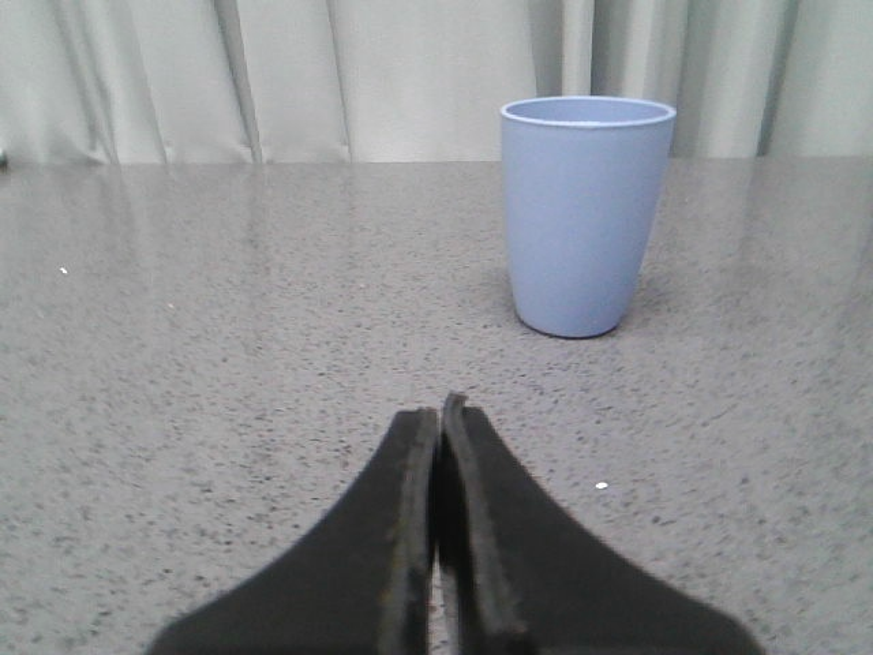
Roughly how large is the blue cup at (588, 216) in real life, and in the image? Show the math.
Physical size ≈ 11.9 cm
Edges: (588, 97), (588, 336)
Size in the image = 336 - 97 = 239 px
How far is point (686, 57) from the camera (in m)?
0.68
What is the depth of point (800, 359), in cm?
30.9
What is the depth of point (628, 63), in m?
0.65
